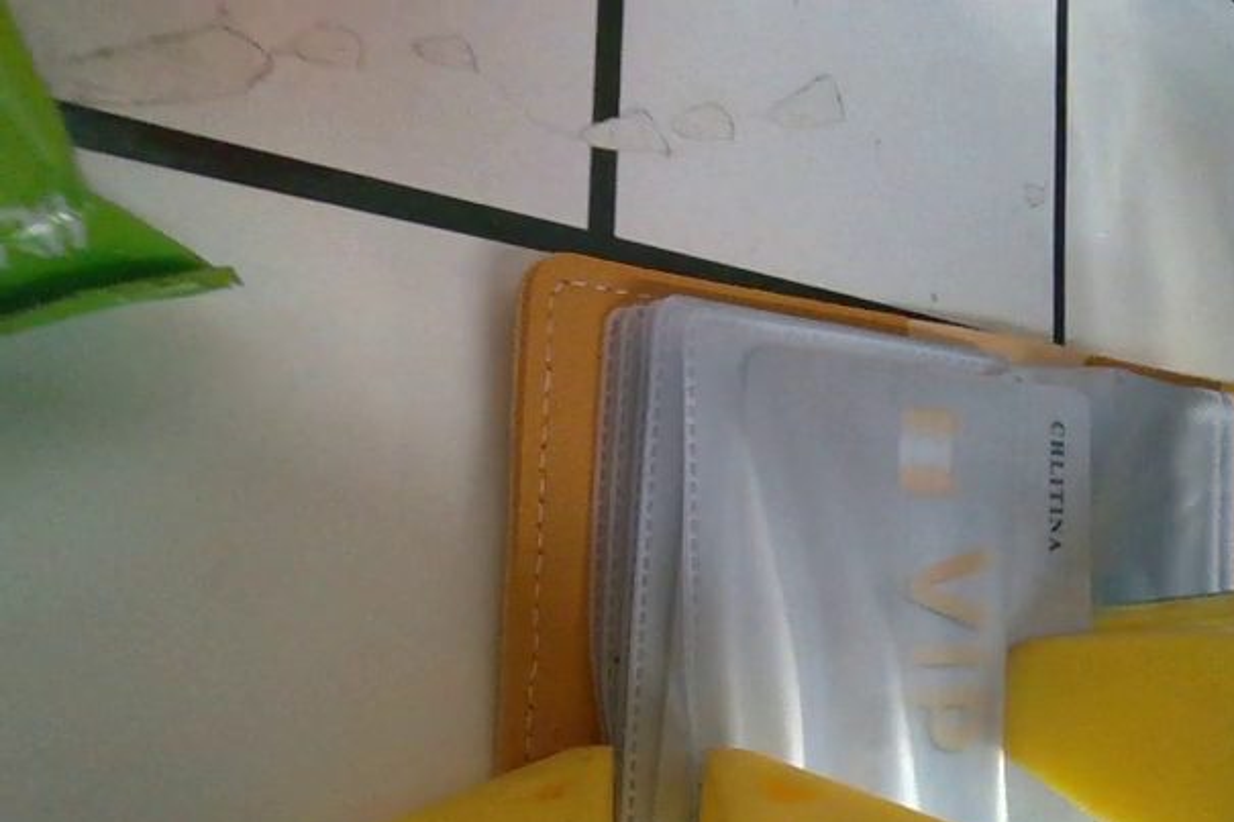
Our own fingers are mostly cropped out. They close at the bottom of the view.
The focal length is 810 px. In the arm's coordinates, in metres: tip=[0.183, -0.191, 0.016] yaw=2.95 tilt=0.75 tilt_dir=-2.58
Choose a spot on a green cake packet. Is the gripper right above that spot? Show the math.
Green cake packet: at (74, 253)
Spot straight below the gripper: (661, 788)
Offset right in the image ≈ -0.057 m
Offset up in the image ≈ 0.052 m
Image right, in the arm's axes = (cos(yaw), sin(yaw)) = (cos(2.95), sin(2.95)) = (-0.982, 0.190)
Image up, in the arm's axes = (-sin(yaw), cos(yaw)) = (-0.190, -0.982)
Move = offset right × image right + offset up × image up = -0.057 × (-0.982, 0.190) + 0.052 × (-0.190, -0.982) = (0.046, -0.062) m
Goal = tip + move = (0.183, -0.191) + (0.046, -0.062) = (0.229, -0.253) m
Distance to move = √(0.046² + (-0.062)²) = 0.077 m
Lined up (within 0.02 m)? 0.077 ≥ 0.02, so no
